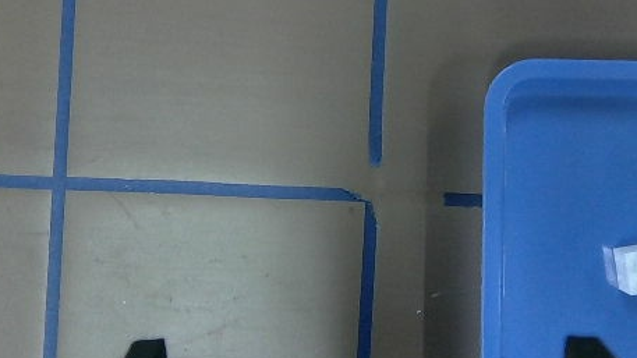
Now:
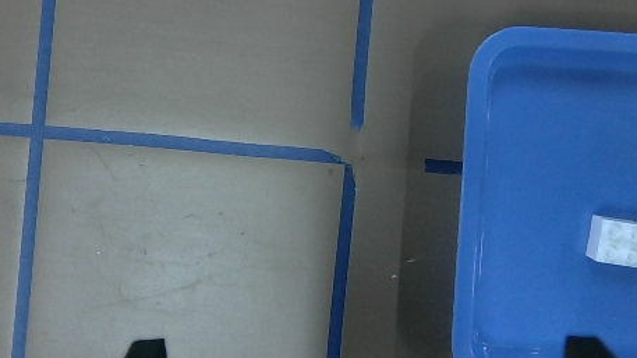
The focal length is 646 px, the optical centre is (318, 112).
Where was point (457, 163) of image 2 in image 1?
[477, 196]
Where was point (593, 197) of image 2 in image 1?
[614, 222]
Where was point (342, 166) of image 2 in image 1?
[362, 204]
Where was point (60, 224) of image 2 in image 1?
[84, 275]
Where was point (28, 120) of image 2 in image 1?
[49, 172]
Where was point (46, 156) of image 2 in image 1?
[69, 208]
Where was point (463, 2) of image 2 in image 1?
[474, 36]
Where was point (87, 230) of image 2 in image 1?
[111, 279]
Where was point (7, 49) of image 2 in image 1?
[26, 102]
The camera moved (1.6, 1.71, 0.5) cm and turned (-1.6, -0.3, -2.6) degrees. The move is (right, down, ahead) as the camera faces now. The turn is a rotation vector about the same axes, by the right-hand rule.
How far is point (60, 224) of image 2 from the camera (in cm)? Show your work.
In image 1: (84, 275)
Lens distortion: small
Corrected for the turn = (84, 275) rotated by (1.6, 0.3, 2.6) degrees = (83, 245)
Shift in x = 83 - 60 = 23 px
Pixels from centre = 83 - 318 = -235 px
Depth = (focal length * move right - pixels from centre * move ahead) / shift = (646 * 1.6 - (-235) * 0.5) / 23 = (1033.6 - (-117.5)) / 23 = 1151.1 / 23 = 50.0 cm
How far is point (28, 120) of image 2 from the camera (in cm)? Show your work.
In image 1: (49, 172)
Lens distortion: small
Corrected for the turn = (49, 172) rotated by (1.6, 0.3, 2.6) degrees = (51, 142)
Shift in x = 51 - 28 = 23 px
Pixels from centre = 51 - 318 = -267 px
Depth = (focal length * move right - pixels from centre * move ahead) / shift = (646 * 1.6 - (-267) * 0.5) / 23 = (1033.6 - (-133.5)) / 23 = 1167.1 / 23 = 50.7 cm
